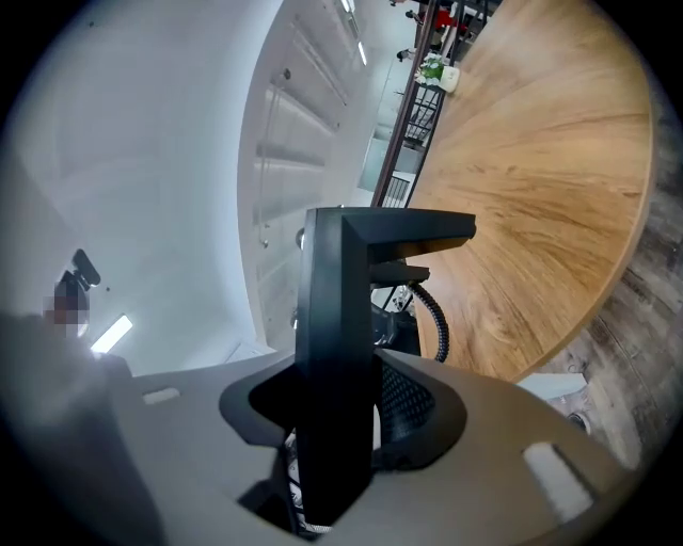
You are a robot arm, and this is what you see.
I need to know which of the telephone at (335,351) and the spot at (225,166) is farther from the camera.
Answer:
the spot at (225,166)
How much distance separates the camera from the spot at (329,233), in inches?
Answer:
about 4 in
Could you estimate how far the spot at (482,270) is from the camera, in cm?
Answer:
about 20 cm
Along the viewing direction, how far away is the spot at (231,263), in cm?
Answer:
about 178 cm
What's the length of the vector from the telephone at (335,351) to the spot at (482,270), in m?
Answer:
about 0.25 m
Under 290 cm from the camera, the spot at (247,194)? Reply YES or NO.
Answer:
YES
